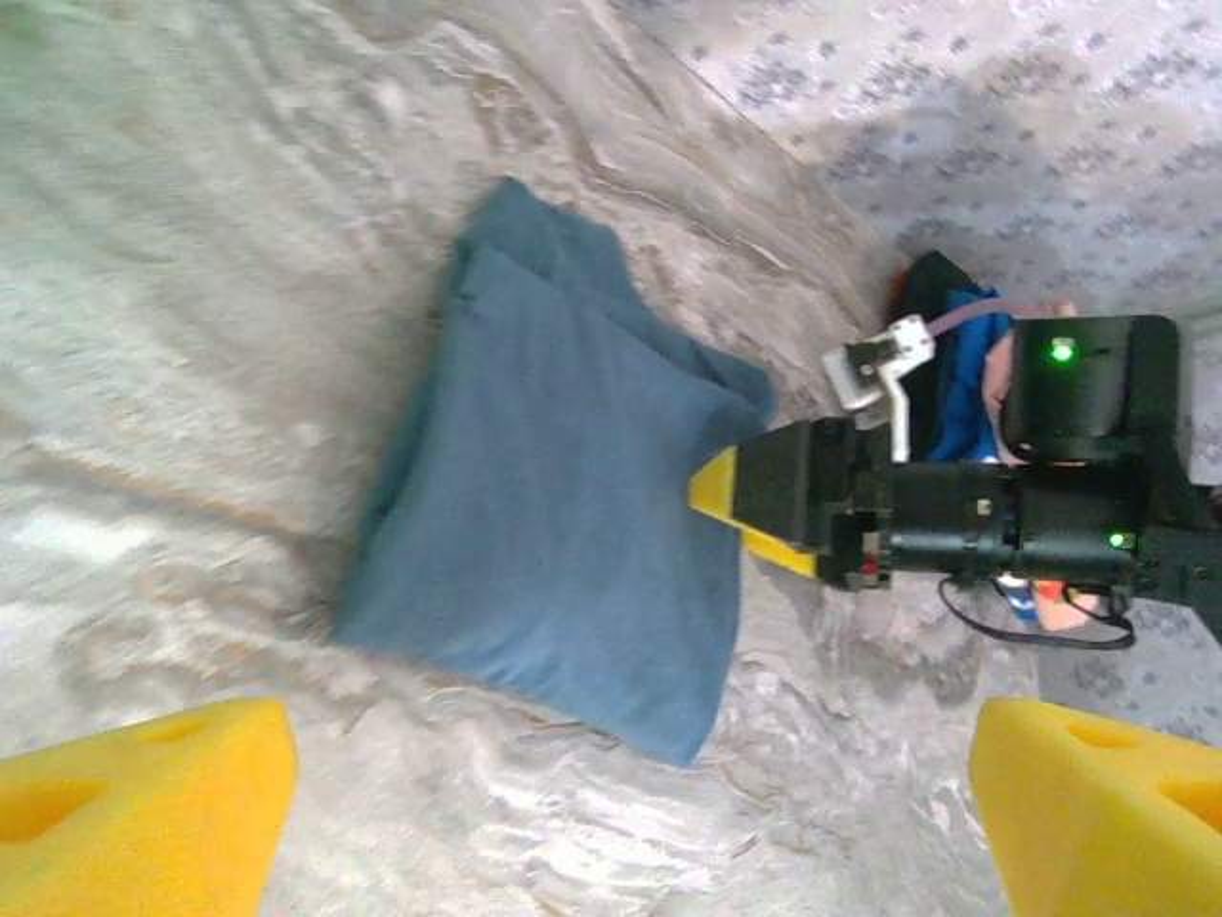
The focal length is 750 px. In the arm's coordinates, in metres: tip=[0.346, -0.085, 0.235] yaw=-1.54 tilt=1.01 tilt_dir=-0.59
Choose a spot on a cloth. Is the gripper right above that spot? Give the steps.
Cloth: pixel (537, 562)
Going straight down, the gripper lands at: (185, 716)
Gap right in the picture ~ 0.103 m
Gap up in the picture ~ 0.057 m
Picture right, in the arm's axes = (cos(yaw), sin(yaw)) = (cos(-1.54), sin(-1.54)) = (0.031, -1.000)
Picture up, in the arm's axes = (-sin(yaw), cos(yaw)) = (1.000, 0.031)
Move = gap right * picture right + gap up * picture up = 0.103 * (0.031, -1.000) + 0.057 * (1.000, 0.031) = (0.060, -0.101) m
New position = tip + move = (0.346, -0.085) + (0.060, -0.101) = (0.406, -0.186) m
Length of the move = sqrt(0.060**2 + (-0.101)**2) = 0.117 m
Lined up (within 0.02 m)? 0.117 >= 0.02, so no
